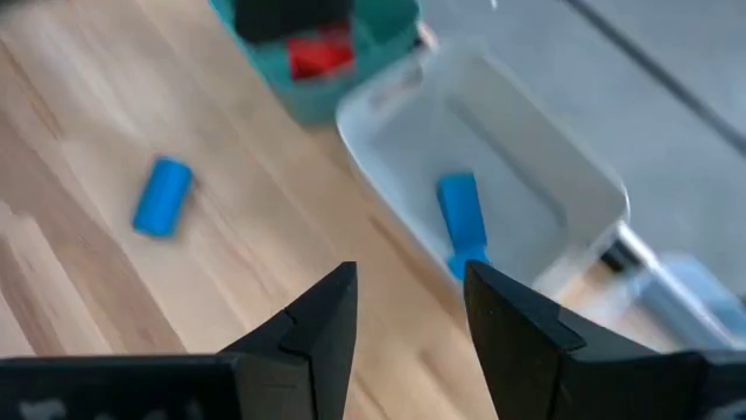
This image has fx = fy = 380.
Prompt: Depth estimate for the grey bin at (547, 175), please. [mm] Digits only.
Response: 330

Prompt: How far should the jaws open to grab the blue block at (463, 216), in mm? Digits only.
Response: 31

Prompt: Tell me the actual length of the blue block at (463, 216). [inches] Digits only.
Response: 2.6

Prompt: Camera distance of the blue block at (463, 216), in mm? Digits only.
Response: 325

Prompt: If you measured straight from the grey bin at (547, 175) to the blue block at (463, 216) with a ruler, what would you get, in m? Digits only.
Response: 0.083

